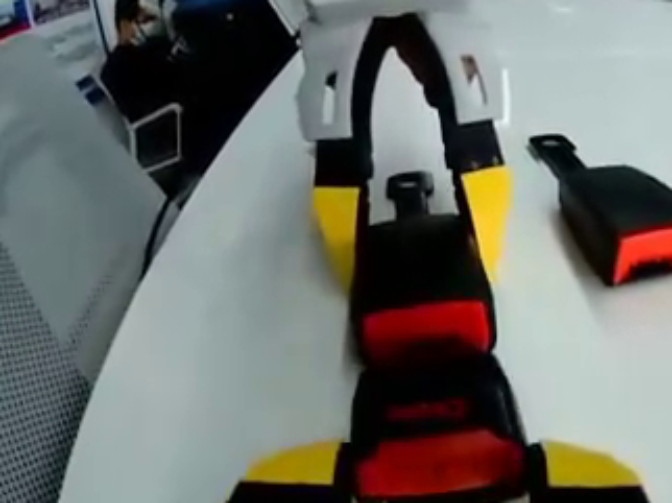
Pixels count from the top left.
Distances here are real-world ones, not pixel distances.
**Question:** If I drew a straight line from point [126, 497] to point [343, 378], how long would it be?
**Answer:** The direct distance between point [126, 497] and point [343, 378] works out to 103 millimeters.

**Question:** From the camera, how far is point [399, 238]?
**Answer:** Point [399, 238] sits 180 millimeters from the camera.

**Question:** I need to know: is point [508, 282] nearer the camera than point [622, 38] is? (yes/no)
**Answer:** yes

